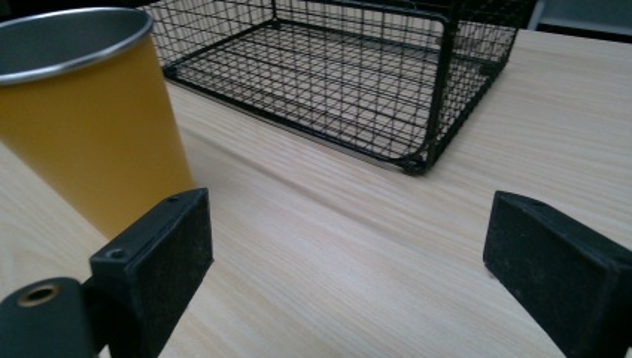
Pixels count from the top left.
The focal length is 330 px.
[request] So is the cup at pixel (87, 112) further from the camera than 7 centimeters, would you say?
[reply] yes
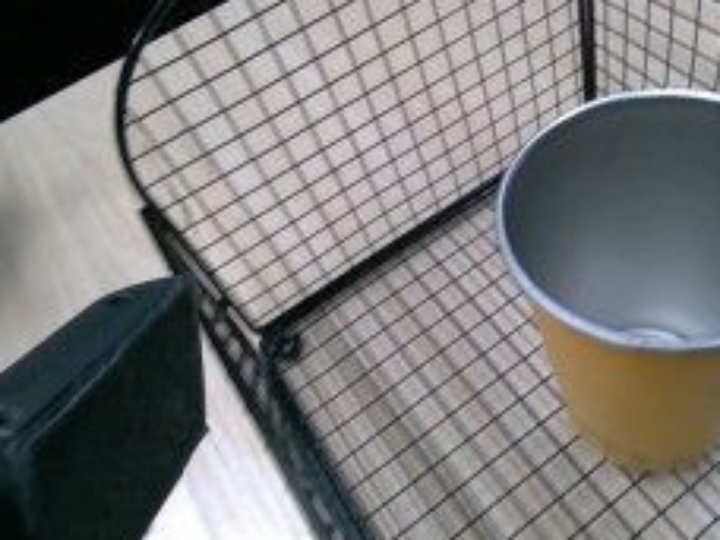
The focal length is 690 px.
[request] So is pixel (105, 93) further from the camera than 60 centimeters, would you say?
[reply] no
